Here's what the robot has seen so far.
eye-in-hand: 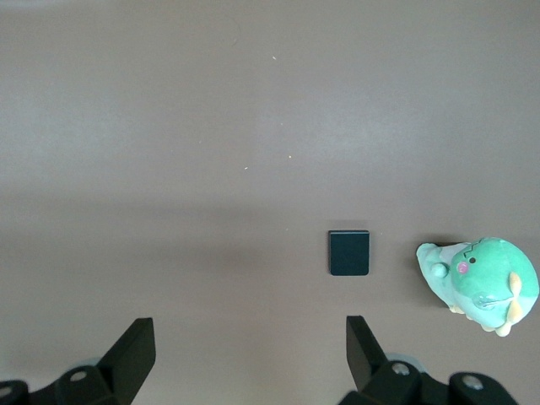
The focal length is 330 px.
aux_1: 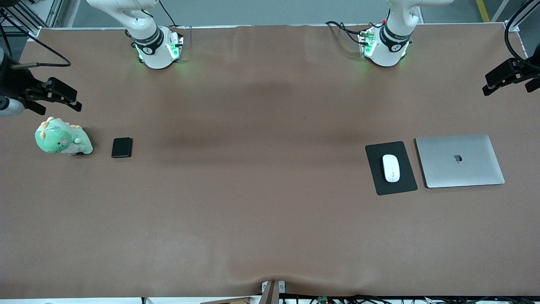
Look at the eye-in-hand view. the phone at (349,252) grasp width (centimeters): 7.4
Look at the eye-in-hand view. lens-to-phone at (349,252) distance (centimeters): 60.0
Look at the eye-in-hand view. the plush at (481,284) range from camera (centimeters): 43.5
